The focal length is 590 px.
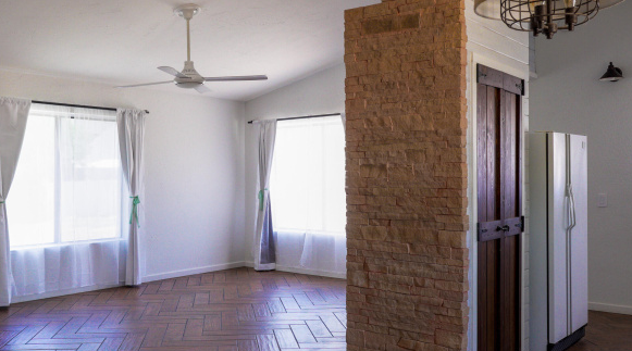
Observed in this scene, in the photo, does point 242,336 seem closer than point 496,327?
No

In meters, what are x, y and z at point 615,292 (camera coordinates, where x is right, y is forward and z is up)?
(2.72, 5.70, -1.08)

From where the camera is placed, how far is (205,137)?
24.8 ft

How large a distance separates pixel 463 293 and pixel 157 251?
4.63 metres

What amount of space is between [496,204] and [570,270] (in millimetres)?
1166

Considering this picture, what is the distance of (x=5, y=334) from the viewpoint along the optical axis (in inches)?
177

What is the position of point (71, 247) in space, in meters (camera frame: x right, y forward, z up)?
(-2.57, 6.03, -0.75)

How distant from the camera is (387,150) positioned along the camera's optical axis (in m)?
3.46

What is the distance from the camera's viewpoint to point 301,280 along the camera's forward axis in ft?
23.1

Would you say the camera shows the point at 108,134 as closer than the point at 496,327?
No

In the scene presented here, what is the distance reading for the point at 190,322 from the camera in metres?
5.01

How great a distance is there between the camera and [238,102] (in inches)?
317

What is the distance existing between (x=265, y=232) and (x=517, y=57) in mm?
4427

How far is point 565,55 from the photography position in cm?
592

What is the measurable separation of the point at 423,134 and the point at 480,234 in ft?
2.12

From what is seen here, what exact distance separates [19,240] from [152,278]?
1701mm

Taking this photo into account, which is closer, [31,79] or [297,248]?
[31,79]

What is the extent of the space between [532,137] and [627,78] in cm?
201

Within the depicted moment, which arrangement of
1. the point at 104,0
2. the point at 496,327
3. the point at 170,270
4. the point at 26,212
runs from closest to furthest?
the point at 496,327 → the point at 104,0 → the point at 26,212 → the point at 170,270

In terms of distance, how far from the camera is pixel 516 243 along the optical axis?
3.97 meters

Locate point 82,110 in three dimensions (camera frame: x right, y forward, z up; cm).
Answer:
(-251, 617, 70)

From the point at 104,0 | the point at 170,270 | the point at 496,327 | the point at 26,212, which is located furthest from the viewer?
the point at 170,270

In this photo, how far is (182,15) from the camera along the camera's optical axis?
4.92m
